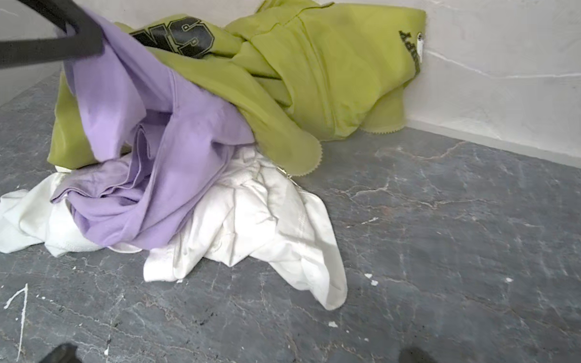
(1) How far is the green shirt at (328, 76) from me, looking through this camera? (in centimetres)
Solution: Around 33.3 centimetres.
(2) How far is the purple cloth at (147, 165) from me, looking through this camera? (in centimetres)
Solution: Around 25.7 centimetres.
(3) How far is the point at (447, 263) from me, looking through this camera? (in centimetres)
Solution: Around 31.1 centimetres.
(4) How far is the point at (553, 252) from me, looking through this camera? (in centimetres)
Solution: Around 32.0 centimetres.
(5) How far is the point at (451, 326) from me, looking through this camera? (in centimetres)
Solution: Around 27.5 centimetres.
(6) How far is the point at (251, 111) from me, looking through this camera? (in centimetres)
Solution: Around 27.3 centimetres.
